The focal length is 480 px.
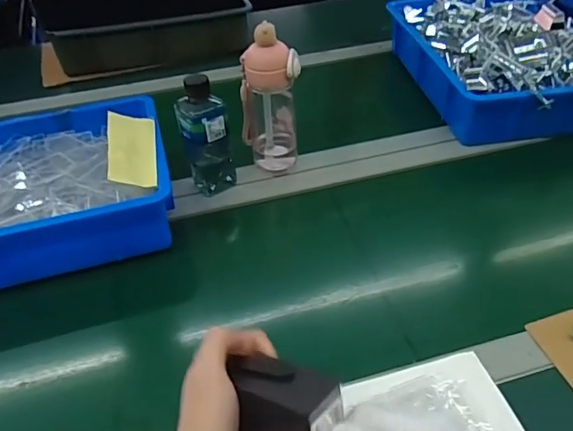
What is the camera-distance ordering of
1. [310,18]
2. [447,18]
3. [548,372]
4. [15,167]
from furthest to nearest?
[310,18] > [447,18] > [15,167] > [548,372]

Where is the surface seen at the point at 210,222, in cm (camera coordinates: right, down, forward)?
(-12.2, 1.1, 77.6)

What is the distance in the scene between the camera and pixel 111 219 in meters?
0.560

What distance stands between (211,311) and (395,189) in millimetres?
386

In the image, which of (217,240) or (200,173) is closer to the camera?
(200,173)

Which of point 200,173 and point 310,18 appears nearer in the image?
point 200,173

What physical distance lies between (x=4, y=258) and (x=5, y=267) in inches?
0.73

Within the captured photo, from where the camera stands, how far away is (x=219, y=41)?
1204mm

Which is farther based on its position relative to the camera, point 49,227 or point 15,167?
point 15,167

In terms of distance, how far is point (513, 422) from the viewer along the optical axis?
0.436m

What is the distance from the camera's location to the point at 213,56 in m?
1.218

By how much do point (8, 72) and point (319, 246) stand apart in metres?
1.069

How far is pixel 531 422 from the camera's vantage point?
0.435 m

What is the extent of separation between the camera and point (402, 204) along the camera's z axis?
2.903 ft

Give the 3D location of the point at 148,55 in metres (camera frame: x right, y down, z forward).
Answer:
(-0.306, -0.355, 1.071)

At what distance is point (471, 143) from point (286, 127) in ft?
0.998

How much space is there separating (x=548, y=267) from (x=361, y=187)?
59.2cm

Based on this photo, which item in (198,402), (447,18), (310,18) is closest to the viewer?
(198,402)

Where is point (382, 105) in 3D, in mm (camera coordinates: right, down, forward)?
(210, -242, 1061)

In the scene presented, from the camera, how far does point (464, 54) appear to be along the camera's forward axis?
83.1 centimetres

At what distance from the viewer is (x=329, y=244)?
0.892 m

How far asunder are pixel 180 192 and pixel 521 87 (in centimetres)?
54.4

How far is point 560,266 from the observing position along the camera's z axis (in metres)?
1.156
